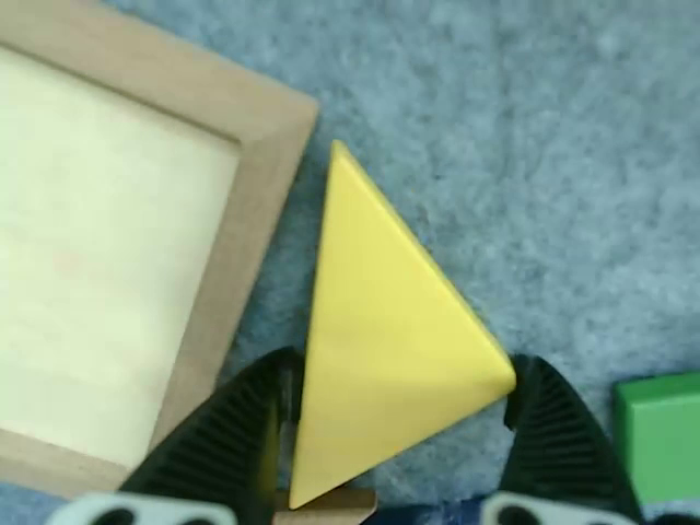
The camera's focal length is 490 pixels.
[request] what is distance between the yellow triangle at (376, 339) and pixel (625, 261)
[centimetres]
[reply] 5.4 cm
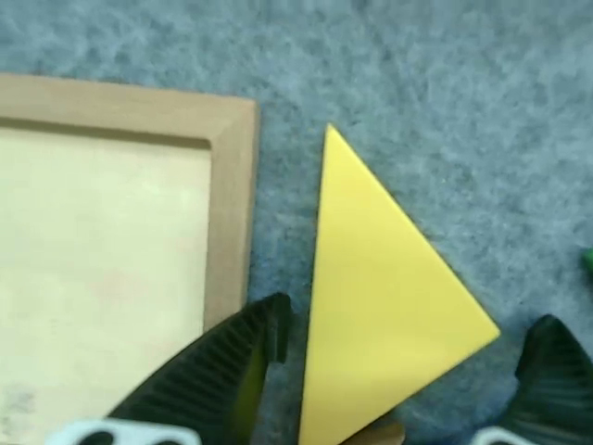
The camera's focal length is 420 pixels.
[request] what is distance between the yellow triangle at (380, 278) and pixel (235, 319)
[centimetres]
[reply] 3.7 cm
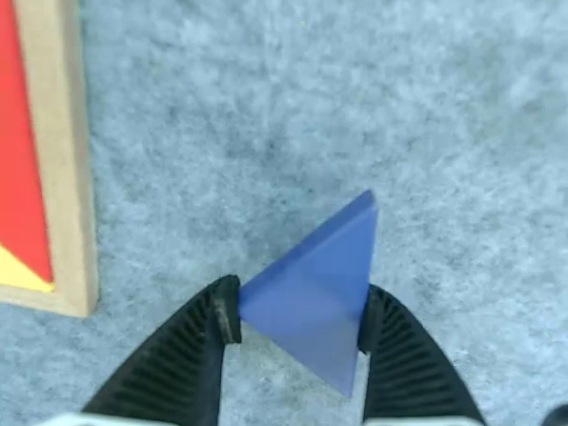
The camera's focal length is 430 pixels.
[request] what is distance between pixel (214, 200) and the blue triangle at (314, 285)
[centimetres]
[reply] 3.9 cm
